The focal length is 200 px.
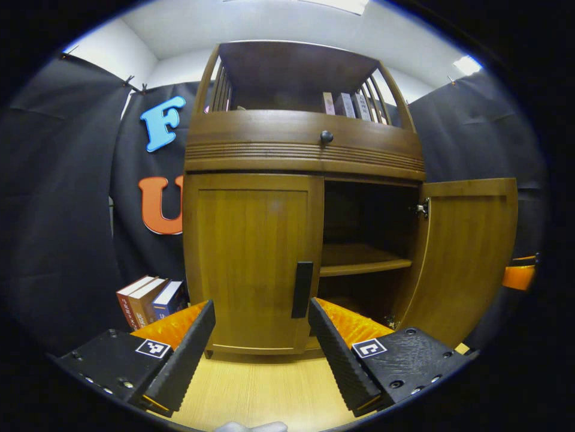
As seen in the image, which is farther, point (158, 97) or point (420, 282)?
point (158, 97)

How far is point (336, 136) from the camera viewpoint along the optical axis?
35.0cm

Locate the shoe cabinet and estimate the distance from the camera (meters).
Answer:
(299, 155), 0.342 meters

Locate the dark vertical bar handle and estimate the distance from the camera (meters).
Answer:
(302, 290), 0.333 meters

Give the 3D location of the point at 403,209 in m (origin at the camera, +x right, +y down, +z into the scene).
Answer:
(0.324, -0.023, 0.461)

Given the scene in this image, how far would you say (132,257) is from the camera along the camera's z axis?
0.680m

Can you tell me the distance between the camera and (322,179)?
13.86 inches

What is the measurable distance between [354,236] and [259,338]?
1.798 feet

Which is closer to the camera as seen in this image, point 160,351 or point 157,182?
point 160,351

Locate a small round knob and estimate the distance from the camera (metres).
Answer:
(327, 137), 0.330 metres

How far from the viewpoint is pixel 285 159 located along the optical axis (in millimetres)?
338

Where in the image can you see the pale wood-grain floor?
(257, 390)

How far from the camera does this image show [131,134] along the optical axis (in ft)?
2.080

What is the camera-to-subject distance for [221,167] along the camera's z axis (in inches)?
12.73

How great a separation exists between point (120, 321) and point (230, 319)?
76.8cm

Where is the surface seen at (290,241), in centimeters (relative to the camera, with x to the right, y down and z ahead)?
(0.6, 5.4, 35.3)

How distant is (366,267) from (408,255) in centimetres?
15.1

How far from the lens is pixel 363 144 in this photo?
1.171 feet

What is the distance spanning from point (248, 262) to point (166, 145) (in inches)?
29.91

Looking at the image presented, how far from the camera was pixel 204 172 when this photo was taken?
12.69 inches
